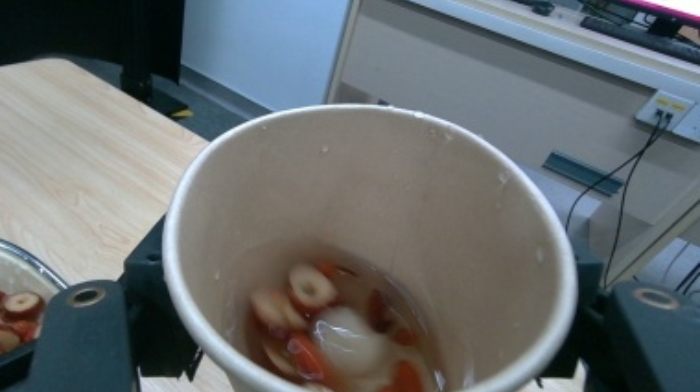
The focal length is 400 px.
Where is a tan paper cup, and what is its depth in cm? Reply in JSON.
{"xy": [371, 253], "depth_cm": 12.9}
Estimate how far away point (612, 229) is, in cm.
138.5
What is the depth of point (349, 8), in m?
1.400
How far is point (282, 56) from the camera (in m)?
1.632
